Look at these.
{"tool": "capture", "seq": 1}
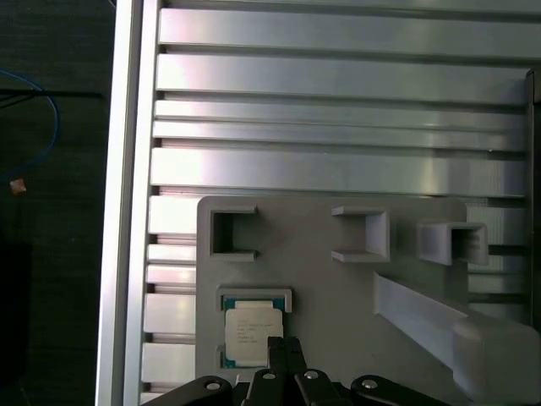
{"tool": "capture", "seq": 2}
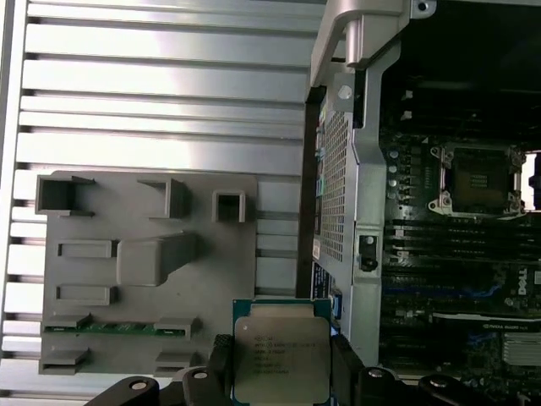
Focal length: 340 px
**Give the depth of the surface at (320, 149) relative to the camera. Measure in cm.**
Roughly 32.2 cm.

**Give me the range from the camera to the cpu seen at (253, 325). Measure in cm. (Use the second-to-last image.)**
Roughly 24.8 cm.

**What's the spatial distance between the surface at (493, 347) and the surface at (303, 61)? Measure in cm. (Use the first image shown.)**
Roughly 24.0 cm.

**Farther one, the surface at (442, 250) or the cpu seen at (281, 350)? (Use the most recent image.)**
The surface at (442, 250).

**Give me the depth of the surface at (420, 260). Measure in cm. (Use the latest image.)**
Roughly 33.3 cm.

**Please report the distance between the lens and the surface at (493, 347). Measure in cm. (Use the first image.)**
Roughly 12.6 cm.

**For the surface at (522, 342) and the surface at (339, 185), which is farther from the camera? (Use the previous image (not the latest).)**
The surface at (339, 185).

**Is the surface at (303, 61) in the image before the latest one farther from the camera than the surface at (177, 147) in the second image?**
Nope.

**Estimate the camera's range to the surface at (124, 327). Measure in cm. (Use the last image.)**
Roughly 32.7 cm.

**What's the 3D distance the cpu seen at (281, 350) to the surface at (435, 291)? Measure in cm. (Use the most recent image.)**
Roughly 24.9 cm.

